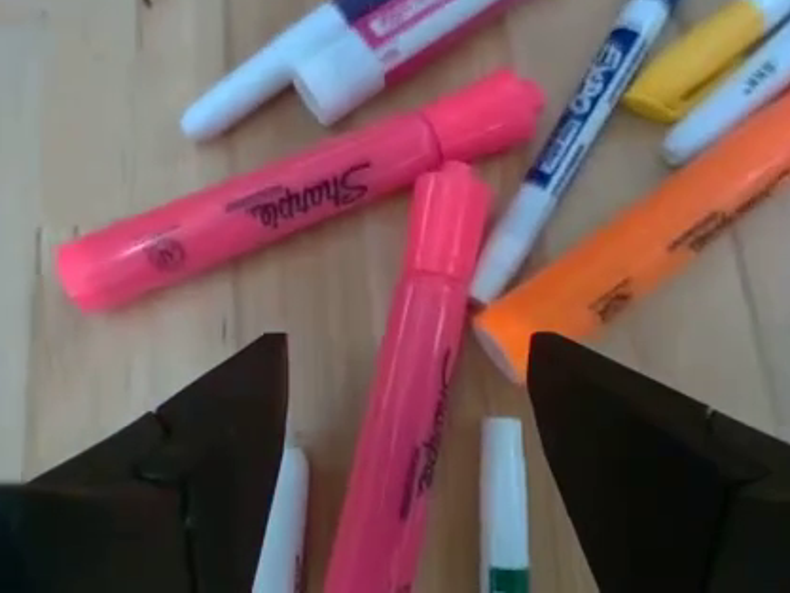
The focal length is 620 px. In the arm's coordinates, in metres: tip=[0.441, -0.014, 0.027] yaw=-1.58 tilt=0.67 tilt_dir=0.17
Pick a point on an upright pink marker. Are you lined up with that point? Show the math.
Upright pink marker: pixel (410, 383)
Going straight down, the gripper lands at: (422, 380)
Error right in the picture ≈ -0.002 m
Error up in the picture ≈ -0.001 m
Picture right, in the arm's axes = (cos(yaw), sin(yaw)) = (cos(-1.58), sin(-1.58)) = (-0.009, -1.000)
Picture up, in the arm's axes = (-sin(yaw), cos(yaw)) = (1.000, -0.009)
Move = error right * picture right + error up * picture up = -0.002 * (-0.009, -1.000) + (-0.001) * (1.000, -0.009) = (-0.001, 0.002) m
New position = tip + move = (0.441, -0.014) + (-0.001, 0.002) = (0.440, -0.012) m
Distance to move = sqrt((-0.001)^2 + 0.002^2) = 0.002 m
Lined up (within 0.02 m)? 0.002 < 0.02, so yes
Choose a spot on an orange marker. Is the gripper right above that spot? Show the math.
Orange marker: pixel (698, 196)
Going straight down, the gripper lands at: (422, 380)
Error right in the picture ≈ 0.063 m
Error up in the picture ≈ 0.039 m
Picture right, in the arm's axes = (cos(yaw), sin(yaw)) = (cos(-1.58), sin(-1.58)) = (-0.009, -1.000)
Picture up, in the arm's axes = (-sin(yaw), cos(yaw)) = (1.000, -0.009)
Move = error right * picture right + error up * picture up = 0.063 * (-0.009, -1.000) + 0.039 * (1.000, -0.009) = (0.038, -0.063) m
New position = tip + move = (0.441, -0.014) + (0.038, -0.063) = (0.479, -0.077) m
Distance to move = sqrt(0.038^2 + (-0.063)^2) = 0.074 m
Lined up (within 0.02 m)? 0.074 >= 0.02, so no
